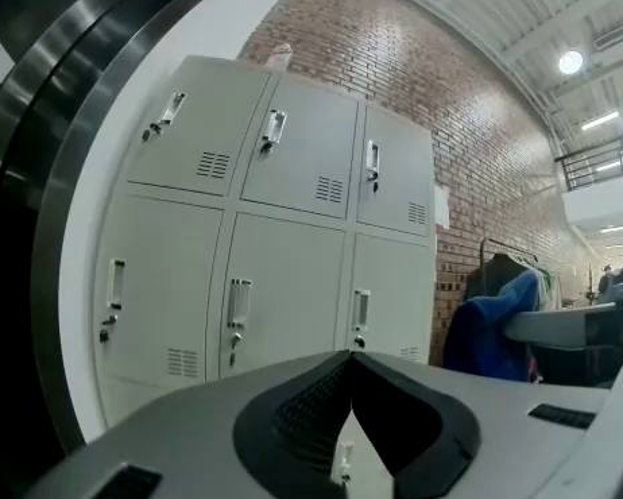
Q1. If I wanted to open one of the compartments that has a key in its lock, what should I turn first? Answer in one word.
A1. Key

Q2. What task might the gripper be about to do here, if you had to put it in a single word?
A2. Opening

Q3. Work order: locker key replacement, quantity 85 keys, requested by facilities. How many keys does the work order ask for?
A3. The work order asks for 85 keys.

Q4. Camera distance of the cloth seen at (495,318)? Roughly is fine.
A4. 5 in

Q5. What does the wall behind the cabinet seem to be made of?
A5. It seems to be made of brick.

